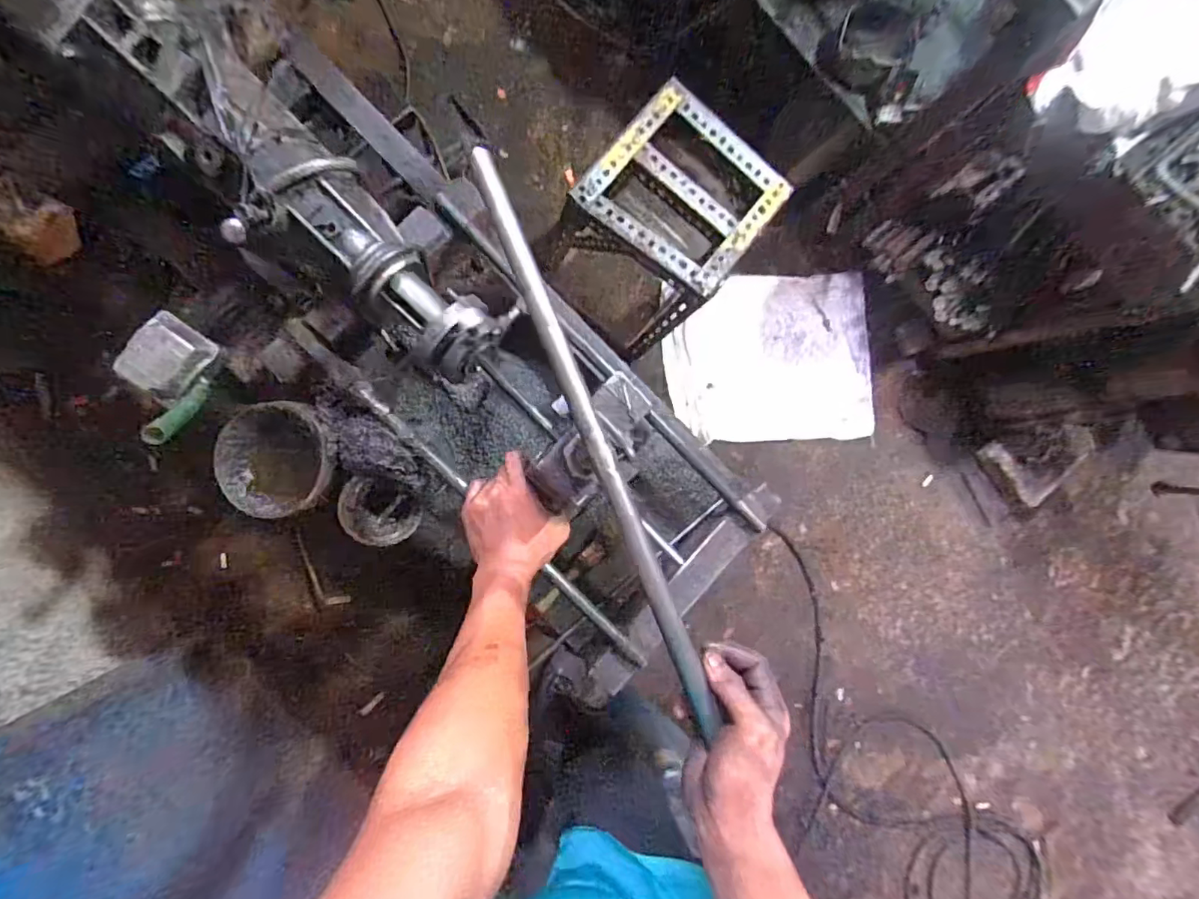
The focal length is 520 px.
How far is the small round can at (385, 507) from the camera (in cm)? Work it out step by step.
Endpoints: (337, 511), (423, 511)
True span ~ 9.9 cm
Span in pixels = 423 - 337 = 86 px
Depth = focal length * true span / span in pixels = 520 * 9.9 / 86 = 59.9 cm
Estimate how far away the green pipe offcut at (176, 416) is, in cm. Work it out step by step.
Endpoints: (142, 442), (211, 384)
True span ~ 9.3 cm
Span in pixels = sqrt((211 - 142)**2 + (442 - 384)**2) = 90 px
Depth = focal length * true span / span in pixels = 520 * 9.3 / 90 = 53.7 cm
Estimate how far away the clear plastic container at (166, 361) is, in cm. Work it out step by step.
Endpoints: (190, 326), (143, 393)
True span ~ 9.0 cm
Span in pixels = sqrt((190 - 143)**2 + (393 - 326)**2) = 82 px
Depth = focal length * true span / span in pixels = 520 * 9.0 / 82 = 57.1 cm
